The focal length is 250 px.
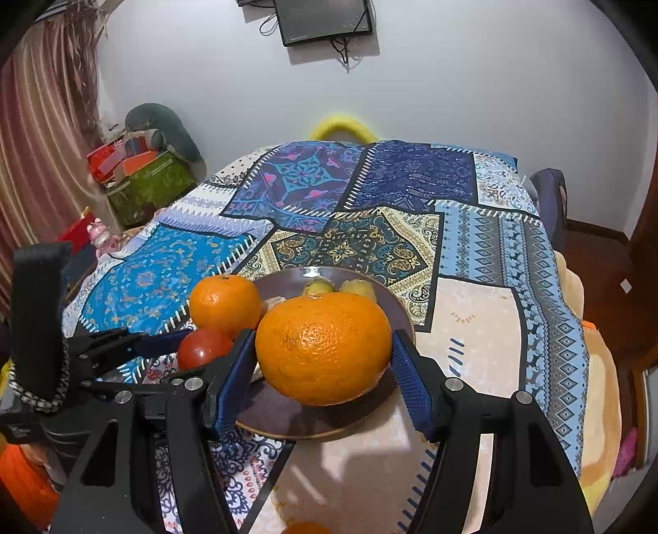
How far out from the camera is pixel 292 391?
3.74 inches

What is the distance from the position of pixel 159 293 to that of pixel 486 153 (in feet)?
1.928

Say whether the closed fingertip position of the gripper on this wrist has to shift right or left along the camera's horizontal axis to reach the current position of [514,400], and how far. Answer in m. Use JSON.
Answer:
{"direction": "right", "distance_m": 0.063}

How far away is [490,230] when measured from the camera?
282mm

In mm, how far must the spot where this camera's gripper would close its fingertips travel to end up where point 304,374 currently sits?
38

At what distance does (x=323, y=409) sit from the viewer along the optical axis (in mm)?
164

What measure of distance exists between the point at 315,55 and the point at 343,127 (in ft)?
1.288

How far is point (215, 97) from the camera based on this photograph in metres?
1.051

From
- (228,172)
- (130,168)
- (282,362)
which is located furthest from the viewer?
(130,168)

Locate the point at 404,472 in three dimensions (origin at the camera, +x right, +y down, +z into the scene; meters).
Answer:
(0.059, 0.140, 0.129)

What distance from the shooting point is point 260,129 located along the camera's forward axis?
45.87 inches

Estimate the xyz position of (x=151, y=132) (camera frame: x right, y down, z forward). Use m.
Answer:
(-0.983, -0.811, 1.063)

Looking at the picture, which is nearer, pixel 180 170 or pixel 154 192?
pixel 154 192

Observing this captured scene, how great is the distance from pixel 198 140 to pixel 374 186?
4.495 feet

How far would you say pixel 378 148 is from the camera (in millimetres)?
458

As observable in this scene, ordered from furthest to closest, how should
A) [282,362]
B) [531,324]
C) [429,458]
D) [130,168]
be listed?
[130,168] > [531,324] > [429,458] > [282,362]

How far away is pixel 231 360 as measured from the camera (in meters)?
0.088

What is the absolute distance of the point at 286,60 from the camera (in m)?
0.868

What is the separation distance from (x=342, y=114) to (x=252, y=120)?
0.476 meters

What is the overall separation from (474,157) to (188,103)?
1.486 metres

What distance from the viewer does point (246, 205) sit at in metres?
0.406

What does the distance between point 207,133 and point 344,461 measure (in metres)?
1.590

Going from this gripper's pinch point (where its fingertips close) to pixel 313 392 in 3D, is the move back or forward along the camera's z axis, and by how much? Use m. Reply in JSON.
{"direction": "back", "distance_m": 0.036}

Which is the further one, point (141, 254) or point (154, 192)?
point (154, 192)

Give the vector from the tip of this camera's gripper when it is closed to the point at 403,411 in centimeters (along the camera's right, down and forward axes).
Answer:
(6.1, 6.7, 3.3)

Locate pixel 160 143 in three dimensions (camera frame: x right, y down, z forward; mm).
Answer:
(-943, -758, 1137)

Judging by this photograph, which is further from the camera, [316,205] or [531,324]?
[316,205]
